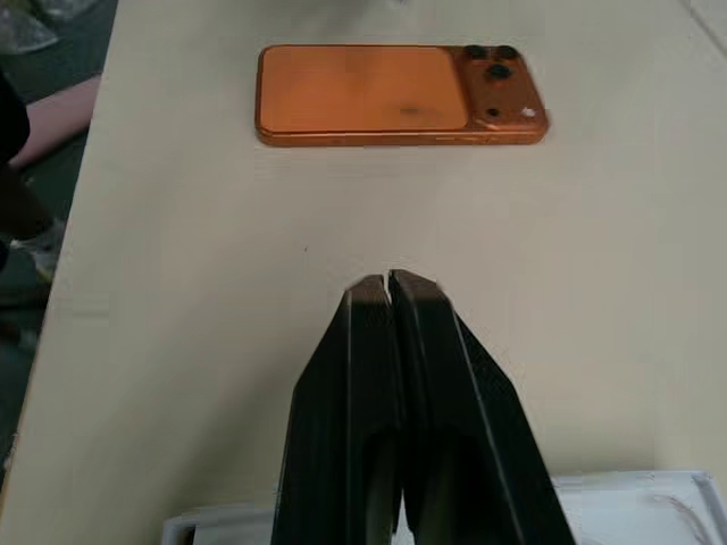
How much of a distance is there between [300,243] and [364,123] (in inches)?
2.91

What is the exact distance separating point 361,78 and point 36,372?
205 millimetres

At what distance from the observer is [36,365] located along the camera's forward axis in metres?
0.17

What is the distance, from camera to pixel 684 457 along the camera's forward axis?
16.4 centimetres

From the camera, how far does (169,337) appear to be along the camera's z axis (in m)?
0.18

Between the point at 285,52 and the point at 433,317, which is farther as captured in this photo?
the point at 285,52

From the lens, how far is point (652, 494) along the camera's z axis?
153mm

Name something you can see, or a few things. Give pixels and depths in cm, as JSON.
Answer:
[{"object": "phone", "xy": [386, 97], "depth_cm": 23.9}]

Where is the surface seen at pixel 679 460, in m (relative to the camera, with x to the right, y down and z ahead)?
(0.119, 0.070, 0.164)

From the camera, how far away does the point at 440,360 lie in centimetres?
6.3

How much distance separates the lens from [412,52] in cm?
25.7

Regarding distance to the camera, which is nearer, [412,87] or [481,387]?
[481,387]

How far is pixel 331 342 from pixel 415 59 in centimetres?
22.8

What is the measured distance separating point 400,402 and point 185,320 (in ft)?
0.47

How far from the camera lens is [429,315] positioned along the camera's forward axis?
71 millimetres

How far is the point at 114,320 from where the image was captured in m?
0.18

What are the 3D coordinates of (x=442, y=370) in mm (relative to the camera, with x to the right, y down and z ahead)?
(12, 14, 62)

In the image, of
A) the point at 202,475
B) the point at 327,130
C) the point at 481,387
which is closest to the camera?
the point at 481,387
